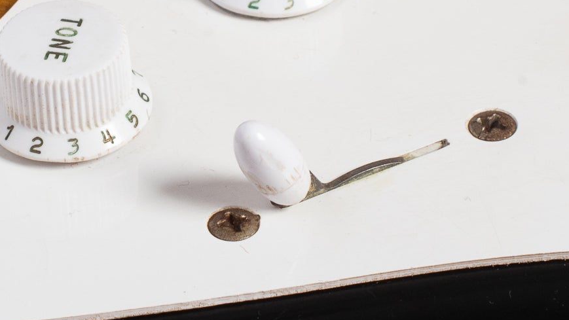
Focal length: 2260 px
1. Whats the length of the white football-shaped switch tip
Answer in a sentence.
The actual length of the white football-shaped switch tip is close to 1.3 centimetres.
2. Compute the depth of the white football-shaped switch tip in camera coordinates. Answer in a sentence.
Relative to the camera, the white football-shaped switch tip sits at a depth of 30.4 centimetres.
